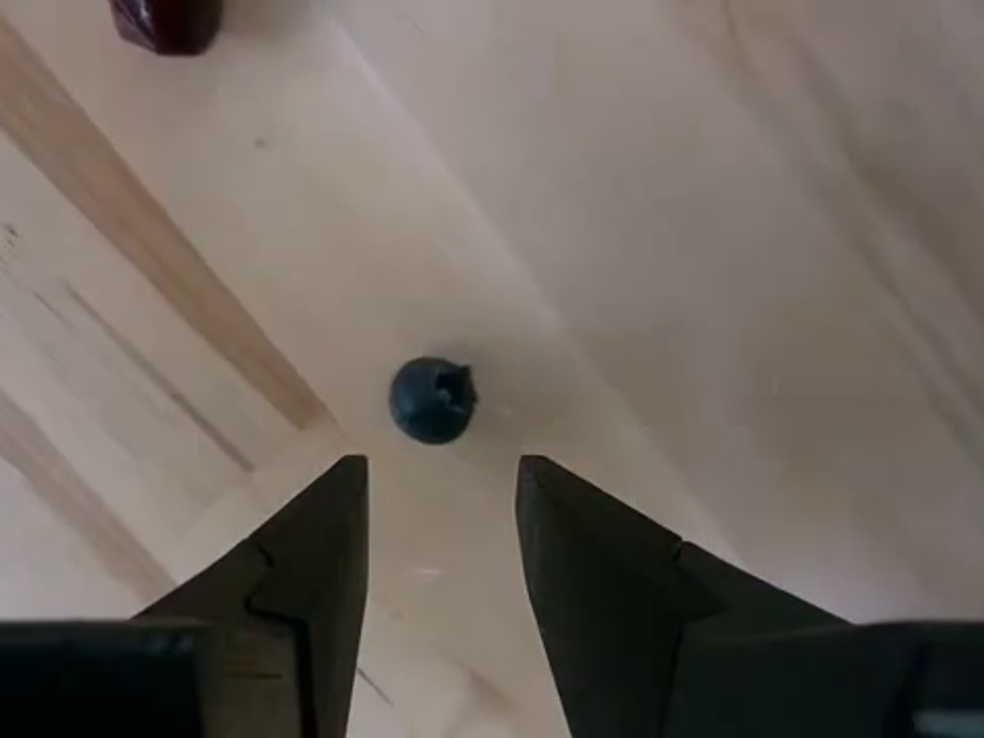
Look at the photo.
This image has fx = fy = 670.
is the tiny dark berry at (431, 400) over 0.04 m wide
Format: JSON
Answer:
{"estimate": false}
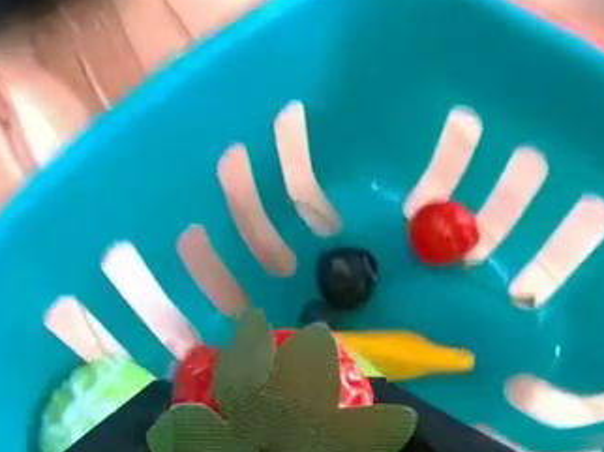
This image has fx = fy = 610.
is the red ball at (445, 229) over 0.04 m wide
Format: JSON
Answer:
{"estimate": false}
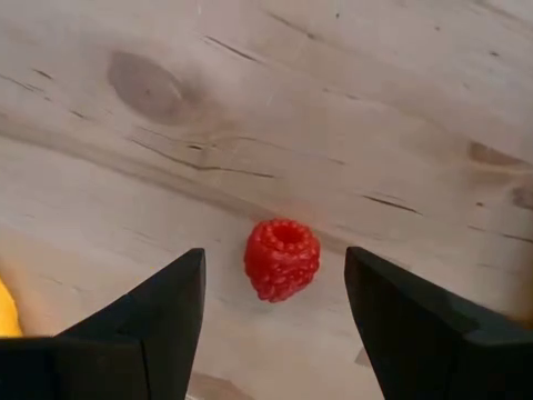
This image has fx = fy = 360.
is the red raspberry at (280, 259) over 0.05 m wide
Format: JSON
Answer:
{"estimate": false}
